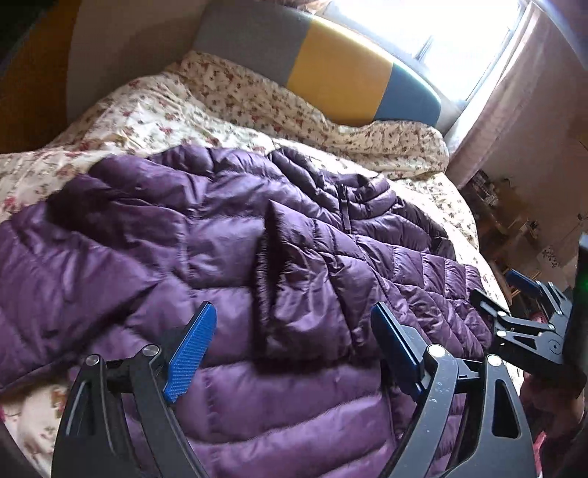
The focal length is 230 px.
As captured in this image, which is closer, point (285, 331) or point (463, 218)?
point (285, 331)

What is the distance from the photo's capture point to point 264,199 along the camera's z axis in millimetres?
205

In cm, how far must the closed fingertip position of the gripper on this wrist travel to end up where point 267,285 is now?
2.8

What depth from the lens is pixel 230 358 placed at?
0.394ft

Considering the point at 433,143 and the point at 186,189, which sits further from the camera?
the point at 433,143

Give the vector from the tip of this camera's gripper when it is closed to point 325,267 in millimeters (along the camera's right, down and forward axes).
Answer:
(21, -20, 20)

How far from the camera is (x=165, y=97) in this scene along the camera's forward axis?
38.0cm

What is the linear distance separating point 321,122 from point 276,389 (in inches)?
29.47

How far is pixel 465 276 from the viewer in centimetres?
27.8

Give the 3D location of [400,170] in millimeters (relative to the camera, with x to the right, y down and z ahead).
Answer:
(451, -314, 843)

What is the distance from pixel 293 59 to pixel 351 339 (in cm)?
81.9

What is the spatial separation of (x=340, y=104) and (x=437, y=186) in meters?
0.547

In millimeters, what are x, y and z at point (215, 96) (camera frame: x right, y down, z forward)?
(-253, -485, 589)

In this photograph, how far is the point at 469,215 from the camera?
0.714 m

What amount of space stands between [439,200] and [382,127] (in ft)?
1.277

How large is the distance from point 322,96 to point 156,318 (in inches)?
32.31

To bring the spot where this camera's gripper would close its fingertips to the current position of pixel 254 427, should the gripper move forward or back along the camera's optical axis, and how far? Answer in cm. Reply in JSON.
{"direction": "back", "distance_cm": 3.4}

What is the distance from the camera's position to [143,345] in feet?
0.326

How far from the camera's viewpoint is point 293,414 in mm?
110

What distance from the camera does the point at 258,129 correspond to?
2.265 feet

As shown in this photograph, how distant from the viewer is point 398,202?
0.299m

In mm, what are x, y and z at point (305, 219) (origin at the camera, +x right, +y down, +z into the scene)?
(9, -19, 168)

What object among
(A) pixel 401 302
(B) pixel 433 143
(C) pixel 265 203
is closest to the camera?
(A) pixel 401 302

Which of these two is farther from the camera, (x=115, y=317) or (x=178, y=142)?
(x=178, y=142)

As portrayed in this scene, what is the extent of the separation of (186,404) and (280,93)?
77.5 cm

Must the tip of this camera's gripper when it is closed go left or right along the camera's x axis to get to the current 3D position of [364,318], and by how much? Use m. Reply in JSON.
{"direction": "right", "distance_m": 0.049}

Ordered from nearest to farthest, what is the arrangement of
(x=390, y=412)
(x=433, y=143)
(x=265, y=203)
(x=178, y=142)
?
(x=390, y=412)
(x=265, y=203)
(x=178, y=142)
(x=433, y=143)
